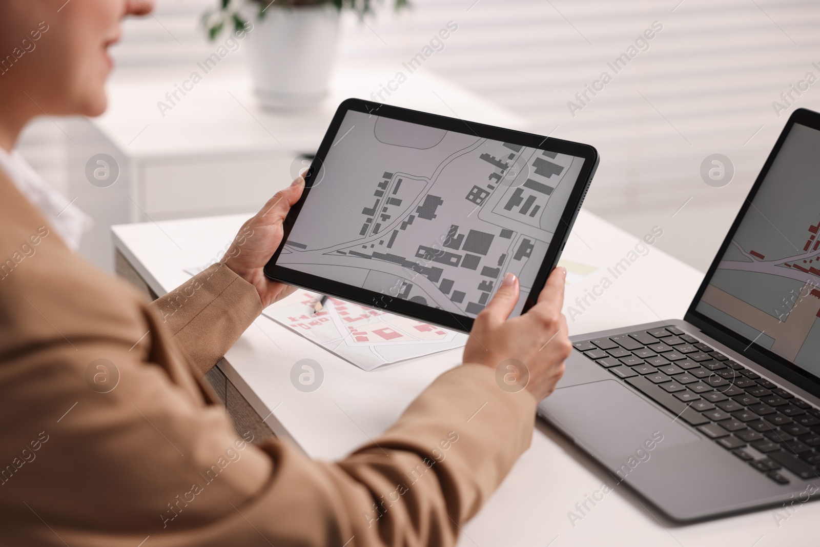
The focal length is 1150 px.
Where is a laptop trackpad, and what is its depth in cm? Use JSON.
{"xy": [613, 421], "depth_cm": 94.4}
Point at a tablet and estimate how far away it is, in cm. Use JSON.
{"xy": [430, 213], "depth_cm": 103.8}
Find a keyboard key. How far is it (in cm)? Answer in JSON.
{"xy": [668, 401], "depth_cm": 96.8}
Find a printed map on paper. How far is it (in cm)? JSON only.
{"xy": [363, 331], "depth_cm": 109.6}
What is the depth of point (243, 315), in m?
1.056
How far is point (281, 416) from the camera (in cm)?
94.8
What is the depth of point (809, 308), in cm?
100.4
